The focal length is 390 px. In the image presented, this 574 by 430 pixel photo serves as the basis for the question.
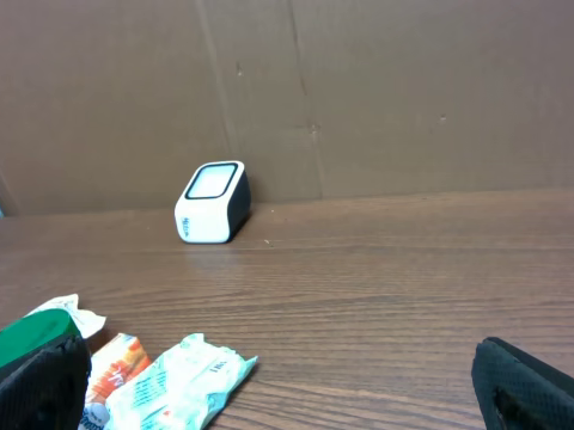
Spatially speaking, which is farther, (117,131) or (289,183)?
(117,131)

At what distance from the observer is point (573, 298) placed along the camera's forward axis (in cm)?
34.9

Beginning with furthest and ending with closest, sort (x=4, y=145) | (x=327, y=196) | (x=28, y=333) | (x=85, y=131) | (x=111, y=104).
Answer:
1. (x=4, y=145)
2. (x=85, y=131)
3. (x=111, y=104)
4. (x=327, y=196)
5. (x=28, y=333)

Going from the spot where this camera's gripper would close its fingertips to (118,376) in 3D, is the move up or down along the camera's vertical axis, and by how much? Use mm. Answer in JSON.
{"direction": "down", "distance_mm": 95}

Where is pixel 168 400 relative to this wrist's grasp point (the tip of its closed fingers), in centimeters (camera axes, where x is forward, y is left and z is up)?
(20.1, 9.1, -10.8)

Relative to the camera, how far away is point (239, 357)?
13.17 inches

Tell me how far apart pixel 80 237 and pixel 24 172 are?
1.058 feet

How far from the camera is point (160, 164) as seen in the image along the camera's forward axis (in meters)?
0.74

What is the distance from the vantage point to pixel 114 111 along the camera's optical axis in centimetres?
72.4

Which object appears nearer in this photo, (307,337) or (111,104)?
(307,337)

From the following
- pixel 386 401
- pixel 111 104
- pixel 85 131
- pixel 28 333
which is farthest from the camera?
pixel 85 131

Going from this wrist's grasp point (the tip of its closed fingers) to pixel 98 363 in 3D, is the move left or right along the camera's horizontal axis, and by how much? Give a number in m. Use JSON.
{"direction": "left", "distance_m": 0.151}

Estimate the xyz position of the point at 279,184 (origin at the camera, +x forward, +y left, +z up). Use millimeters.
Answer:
(682, 14, 54)

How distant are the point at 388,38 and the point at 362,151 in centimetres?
16.5

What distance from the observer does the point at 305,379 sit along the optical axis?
1.060ft

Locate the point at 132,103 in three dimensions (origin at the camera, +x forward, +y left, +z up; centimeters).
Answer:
(70.2, 28.1, 20.3)

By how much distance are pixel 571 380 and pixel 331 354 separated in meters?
0.29

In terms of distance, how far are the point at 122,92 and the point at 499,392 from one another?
29.55 inches

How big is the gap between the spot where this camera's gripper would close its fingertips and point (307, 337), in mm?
286

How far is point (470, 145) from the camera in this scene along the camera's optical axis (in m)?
0.56

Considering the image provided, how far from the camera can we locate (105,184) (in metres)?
0.82

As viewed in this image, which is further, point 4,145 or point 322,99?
point 4,145

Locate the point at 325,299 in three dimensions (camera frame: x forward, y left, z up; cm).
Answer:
(41.4, -4.1, -9.0)

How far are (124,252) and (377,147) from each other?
0.43 meters

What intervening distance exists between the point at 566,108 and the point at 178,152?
60.7 centimetres

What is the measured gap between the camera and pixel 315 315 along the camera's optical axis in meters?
0.39

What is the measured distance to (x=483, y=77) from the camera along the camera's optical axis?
20.28 inches
